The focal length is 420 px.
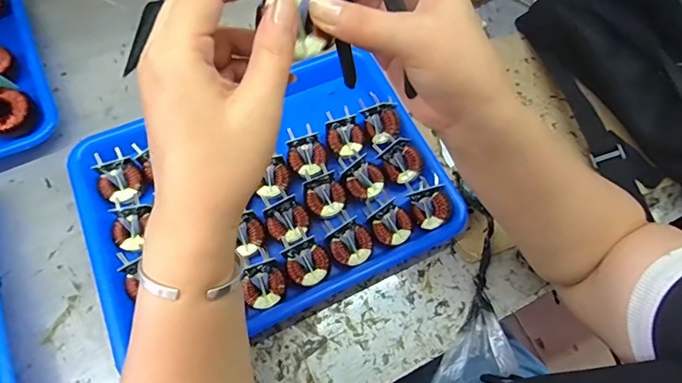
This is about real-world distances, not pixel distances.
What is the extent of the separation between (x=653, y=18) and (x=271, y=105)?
0.431 metres

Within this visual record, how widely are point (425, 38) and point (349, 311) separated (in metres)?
0.273

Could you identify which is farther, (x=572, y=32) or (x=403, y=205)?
(x=572, y=32)

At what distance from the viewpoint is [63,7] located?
0.556 metres

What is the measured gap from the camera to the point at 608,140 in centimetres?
43.9

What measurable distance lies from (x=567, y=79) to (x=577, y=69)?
0.021 m

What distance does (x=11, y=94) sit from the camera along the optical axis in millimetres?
460

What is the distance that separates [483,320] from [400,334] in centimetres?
7.9

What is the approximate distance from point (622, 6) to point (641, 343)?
0.356 m

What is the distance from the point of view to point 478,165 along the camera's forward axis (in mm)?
272

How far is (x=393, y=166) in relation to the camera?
435 mm

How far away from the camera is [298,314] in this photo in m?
0.404

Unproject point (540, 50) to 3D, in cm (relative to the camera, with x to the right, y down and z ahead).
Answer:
(24.8, -17.4, 50.1)

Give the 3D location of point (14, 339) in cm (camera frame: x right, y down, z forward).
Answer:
(-28.2, 12.8, 39.6)

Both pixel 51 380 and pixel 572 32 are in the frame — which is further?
pixel 572 32

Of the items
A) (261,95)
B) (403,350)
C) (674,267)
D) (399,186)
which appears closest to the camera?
(261,95)

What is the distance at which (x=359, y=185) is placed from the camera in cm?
42.9

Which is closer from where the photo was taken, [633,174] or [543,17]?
[633,174]

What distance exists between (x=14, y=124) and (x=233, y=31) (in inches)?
13.55

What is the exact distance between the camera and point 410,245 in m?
0.415

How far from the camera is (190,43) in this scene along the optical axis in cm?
19.4

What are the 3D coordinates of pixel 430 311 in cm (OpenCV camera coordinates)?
(8.6, 11.4, 40.1)

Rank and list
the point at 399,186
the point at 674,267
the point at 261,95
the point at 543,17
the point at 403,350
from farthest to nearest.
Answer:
the point at 543,17, the point at 399,186, the point at 403,350, the point at 674,267, the point at 261,95
